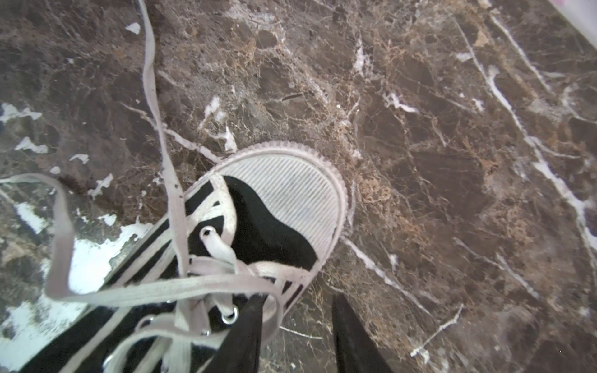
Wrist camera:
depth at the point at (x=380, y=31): 17.8 cm.
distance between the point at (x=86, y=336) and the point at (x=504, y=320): 26.9 cm.
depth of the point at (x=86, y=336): 9.0 cm.
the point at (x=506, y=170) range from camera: 17.6 cm.
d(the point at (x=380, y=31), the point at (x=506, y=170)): 15.3 cm.
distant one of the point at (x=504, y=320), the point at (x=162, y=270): The point at (x=504, y=320).
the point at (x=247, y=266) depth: 11.2 cm.
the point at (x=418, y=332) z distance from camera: 16.0 cm.
